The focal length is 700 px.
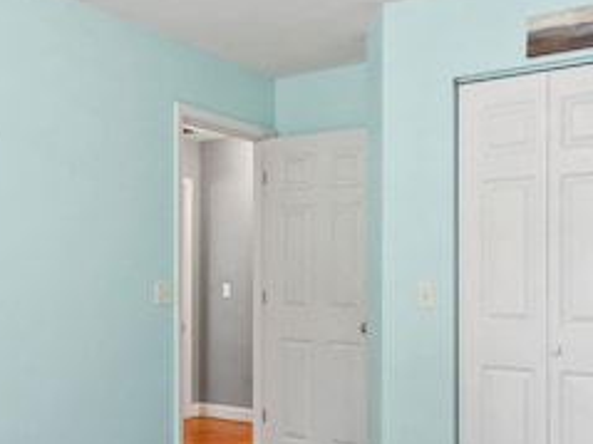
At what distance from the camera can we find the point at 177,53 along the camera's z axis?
3.82 m

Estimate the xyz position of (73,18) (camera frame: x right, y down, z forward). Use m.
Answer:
(-1.03, -0.92, 3.26)

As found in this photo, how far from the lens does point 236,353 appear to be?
584cm

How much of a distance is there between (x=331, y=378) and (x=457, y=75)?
190cm

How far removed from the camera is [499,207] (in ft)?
10.0

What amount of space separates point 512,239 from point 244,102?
1.94 m

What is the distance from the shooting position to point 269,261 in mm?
4365

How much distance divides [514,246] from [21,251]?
211 centimetres

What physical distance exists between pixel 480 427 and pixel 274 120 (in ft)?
7.71

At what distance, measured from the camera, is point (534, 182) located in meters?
2.99

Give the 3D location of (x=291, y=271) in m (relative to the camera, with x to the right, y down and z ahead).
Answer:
(-0.04, 0.32, 4.28)

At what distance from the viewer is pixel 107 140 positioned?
339 centimetres

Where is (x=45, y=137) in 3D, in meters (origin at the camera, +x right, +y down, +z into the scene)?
(-1.11, -0.36, 3.10)

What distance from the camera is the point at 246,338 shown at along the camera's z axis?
579 cm

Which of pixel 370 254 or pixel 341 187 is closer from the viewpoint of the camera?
pixel 370 254

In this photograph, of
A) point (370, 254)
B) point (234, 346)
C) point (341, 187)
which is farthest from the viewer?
point (234, 346)

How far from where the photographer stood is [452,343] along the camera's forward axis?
3099 millimetres

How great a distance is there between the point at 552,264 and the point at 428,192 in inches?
24.5

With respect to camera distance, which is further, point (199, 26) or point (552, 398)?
point (199, 26)

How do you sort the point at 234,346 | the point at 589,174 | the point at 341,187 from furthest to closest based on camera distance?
1. the point at 234,346
2. the point at 341,187
3. the point at 589,174

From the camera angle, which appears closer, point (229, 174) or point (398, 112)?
point (398, 112)

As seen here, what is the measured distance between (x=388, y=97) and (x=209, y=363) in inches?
136

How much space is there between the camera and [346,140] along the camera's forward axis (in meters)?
4.13
